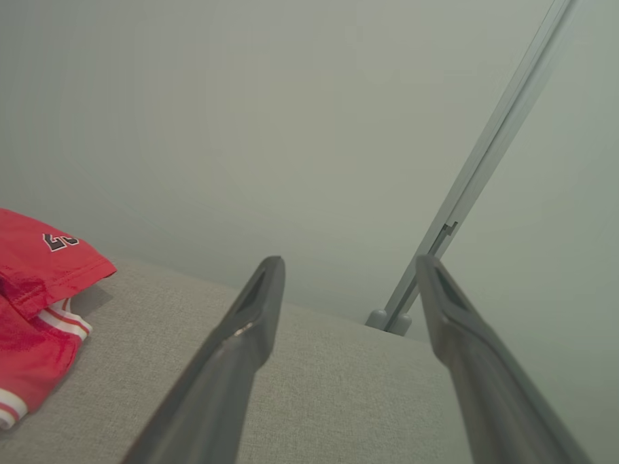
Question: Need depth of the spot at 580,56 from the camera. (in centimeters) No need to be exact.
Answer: 56

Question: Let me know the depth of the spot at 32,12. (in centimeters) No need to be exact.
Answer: 57

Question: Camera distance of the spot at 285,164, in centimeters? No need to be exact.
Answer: 66

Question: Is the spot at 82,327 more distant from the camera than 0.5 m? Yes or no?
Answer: no

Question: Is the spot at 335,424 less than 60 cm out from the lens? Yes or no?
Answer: yes

